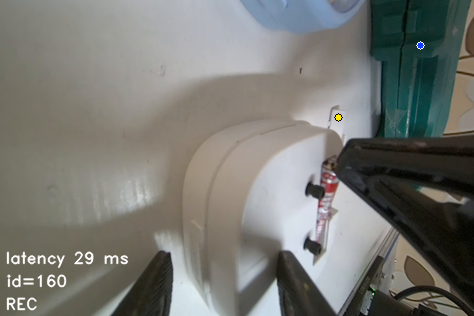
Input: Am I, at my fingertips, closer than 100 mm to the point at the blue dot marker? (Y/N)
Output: N
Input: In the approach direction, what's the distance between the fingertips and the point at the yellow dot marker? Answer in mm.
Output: About 122 mm
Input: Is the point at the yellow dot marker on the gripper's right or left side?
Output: Right
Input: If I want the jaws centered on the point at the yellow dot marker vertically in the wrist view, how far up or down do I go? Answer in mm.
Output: Up: 15 mm
